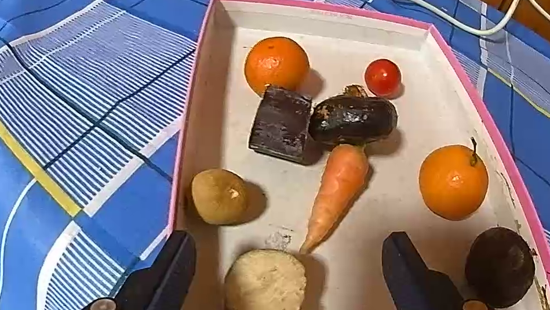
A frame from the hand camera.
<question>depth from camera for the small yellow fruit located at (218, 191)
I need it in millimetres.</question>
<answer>149 millimetres</answer>
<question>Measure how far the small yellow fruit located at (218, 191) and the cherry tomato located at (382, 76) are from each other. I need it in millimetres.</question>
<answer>140 millimetres</answer>
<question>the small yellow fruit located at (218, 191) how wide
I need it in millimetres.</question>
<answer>25 millimetres</answer>
